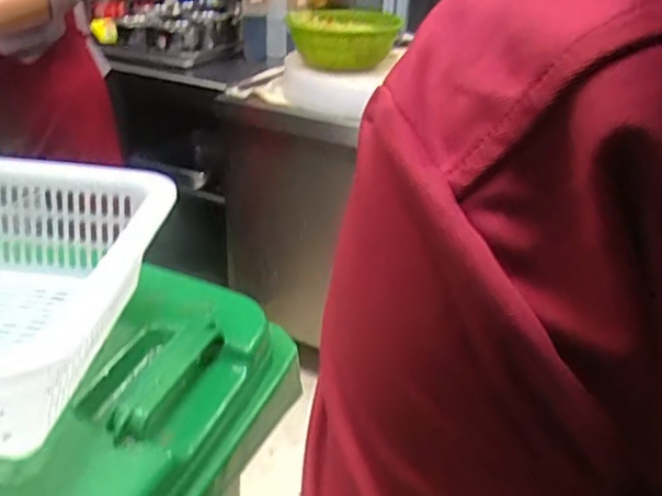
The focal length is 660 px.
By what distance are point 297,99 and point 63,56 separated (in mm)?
524

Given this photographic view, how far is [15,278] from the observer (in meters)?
0.564

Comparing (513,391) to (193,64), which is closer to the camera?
(513,391)

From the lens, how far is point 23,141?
134.2 cm

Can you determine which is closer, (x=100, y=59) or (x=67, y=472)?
(x=67, y=472)

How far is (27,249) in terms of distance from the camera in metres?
0.580

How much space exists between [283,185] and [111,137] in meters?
0.416

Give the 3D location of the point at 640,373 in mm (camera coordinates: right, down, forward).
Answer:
(73, 30, 156)

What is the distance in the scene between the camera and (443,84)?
18.0cm

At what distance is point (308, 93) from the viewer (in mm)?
1544

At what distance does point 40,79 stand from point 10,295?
919mm

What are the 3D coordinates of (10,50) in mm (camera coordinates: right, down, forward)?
(-597, -367, 1224)

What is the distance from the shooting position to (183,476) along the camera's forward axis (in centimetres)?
45.3

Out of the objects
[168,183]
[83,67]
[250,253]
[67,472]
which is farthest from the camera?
[250,253]

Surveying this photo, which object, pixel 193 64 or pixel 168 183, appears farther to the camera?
pixel 193 64

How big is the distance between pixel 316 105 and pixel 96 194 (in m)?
1.058

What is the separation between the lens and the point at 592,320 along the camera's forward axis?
0.514ft

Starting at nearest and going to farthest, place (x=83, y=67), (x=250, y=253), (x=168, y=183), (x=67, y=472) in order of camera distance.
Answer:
1. (x=67, y=472)
2. (x=168, y=183)
3. (x=83, y=67)
4. (x=250, y=253)

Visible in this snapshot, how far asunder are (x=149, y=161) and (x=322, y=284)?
2.004 ft

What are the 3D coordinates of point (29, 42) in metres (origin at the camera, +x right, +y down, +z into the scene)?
(-0.569, -0.388, 1.240)

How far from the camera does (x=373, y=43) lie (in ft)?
4.890

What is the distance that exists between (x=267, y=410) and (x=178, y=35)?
1411mm

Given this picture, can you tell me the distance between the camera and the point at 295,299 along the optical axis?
1.840m
